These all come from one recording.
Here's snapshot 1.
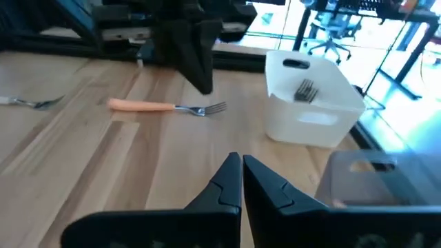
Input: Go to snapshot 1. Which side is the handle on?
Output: Left
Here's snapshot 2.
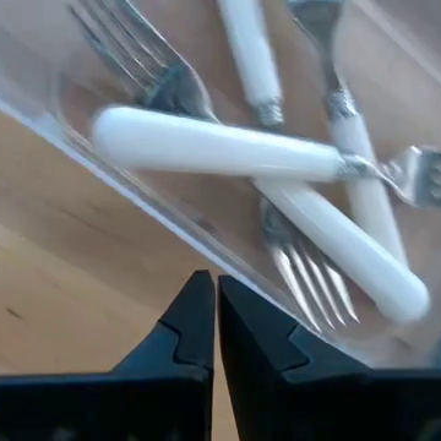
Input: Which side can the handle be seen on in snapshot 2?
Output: Right
